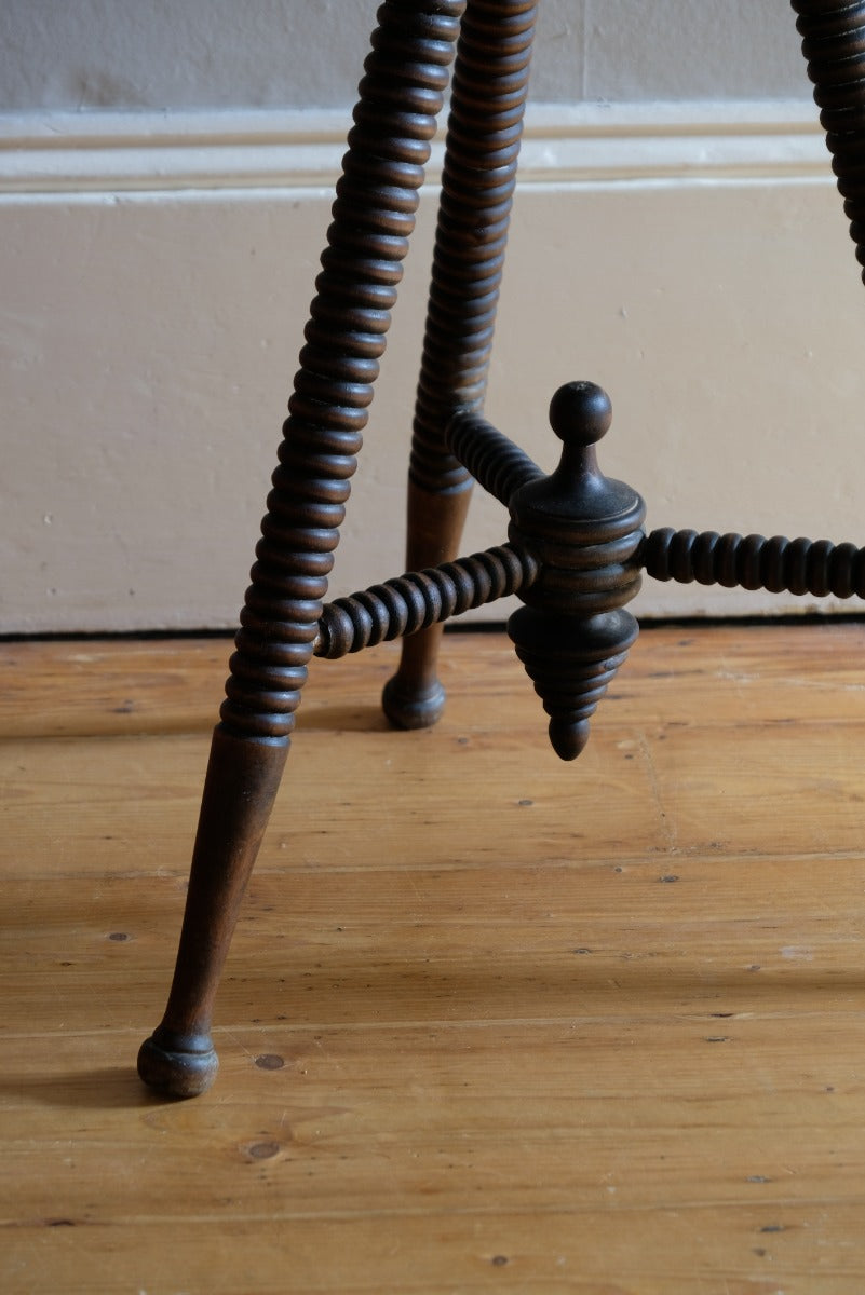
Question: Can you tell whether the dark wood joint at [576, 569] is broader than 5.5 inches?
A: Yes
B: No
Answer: B

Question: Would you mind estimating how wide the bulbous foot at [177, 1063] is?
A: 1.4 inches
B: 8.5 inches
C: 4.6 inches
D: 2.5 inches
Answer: A

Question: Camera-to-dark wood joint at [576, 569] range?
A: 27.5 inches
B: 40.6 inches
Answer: B

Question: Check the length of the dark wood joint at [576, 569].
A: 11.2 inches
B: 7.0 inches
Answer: B

